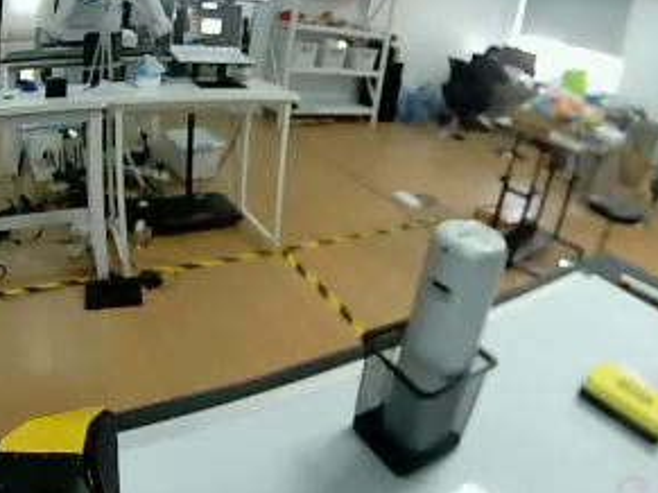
Say which is more distant from the camera: the surface at (362, 91) or the surface at (256, 209).
=> the surface at (362, 91)
What's the z-distance of the surface at (80, 424) from the camera?
=> around 0.09 meters
What's the z-distance of the surface at (351, 130) from the camera?
=> around 4.67 meters
